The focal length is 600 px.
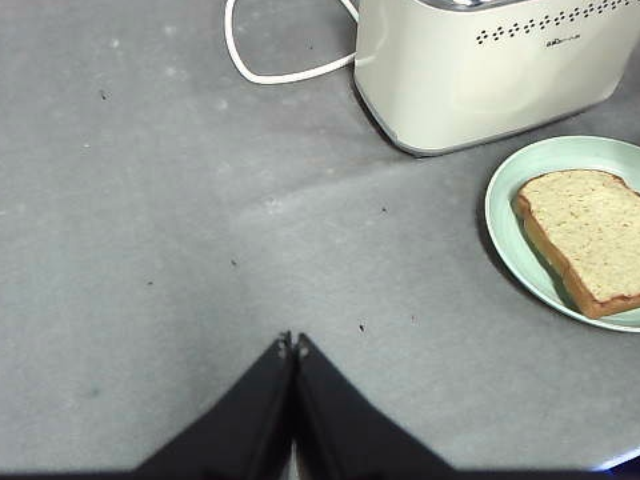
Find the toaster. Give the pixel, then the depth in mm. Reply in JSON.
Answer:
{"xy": [510, 31], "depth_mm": 467}

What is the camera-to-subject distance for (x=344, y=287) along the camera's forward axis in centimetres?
51.0

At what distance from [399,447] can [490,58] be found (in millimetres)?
450

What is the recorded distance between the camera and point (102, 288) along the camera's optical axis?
507mm

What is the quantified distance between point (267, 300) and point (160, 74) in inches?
12.16

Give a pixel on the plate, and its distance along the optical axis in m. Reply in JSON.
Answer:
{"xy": [510, 184], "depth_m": 0.551}

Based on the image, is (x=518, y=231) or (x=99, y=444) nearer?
(x=99, y=444)

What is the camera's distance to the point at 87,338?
0.483 metres

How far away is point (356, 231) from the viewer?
541mm

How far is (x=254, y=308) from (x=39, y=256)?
0.652 ft

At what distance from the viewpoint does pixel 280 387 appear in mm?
106

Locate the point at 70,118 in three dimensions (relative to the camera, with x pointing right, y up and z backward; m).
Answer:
(-0.260, 0.127, -0.618)

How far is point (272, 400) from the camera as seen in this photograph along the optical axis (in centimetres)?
9.9

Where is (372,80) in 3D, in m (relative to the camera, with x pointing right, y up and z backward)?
(0.050, 0.151, -0.573)

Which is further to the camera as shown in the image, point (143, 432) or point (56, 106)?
point (56, 106)

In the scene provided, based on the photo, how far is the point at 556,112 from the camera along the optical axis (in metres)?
0.580

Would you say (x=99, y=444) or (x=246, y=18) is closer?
(x=99, y=444)

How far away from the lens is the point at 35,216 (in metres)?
0.549

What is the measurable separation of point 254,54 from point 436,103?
0.253m
